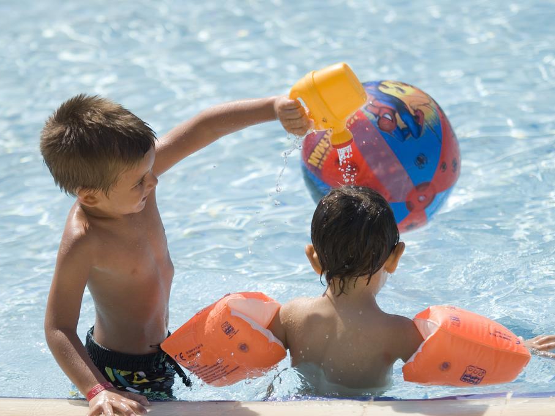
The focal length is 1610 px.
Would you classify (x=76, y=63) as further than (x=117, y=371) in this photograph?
Yes

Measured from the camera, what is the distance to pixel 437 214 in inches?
425

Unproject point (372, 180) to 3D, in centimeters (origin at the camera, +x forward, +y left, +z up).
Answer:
(790, -47, 14)

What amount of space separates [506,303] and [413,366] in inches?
108

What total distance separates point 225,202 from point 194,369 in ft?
17.2

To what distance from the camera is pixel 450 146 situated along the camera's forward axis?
824cm

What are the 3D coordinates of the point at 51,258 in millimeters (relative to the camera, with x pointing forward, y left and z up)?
(10746, 1512, -338)

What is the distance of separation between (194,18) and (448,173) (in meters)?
10.3

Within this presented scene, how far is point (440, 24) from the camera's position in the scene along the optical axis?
16748 millimetres

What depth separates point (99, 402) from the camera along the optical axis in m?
5.53

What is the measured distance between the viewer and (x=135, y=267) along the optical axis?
655 cm

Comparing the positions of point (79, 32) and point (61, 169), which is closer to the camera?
point (61, 169)

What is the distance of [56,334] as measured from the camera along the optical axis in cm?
592

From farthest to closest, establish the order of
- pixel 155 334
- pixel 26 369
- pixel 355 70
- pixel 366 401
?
pixel 355 70 → pixel 26 369 → pixel 155 334 → pixel 366 401

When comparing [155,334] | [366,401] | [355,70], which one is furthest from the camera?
[355,70]

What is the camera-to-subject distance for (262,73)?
1566 cm

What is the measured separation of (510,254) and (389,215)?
12.5 feet

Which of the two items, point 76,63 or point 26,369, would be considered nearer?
point 26,369

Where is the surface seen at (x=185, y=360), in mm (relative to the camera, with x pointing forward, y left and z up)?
(6501, 372, -616)

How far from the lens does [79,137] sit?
5.94 metres

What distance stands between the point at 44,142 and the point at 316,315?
1.23 metres

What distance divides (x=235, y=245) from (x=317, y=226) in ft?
15.5

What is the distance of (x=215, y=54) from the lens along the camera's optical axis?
1650cm
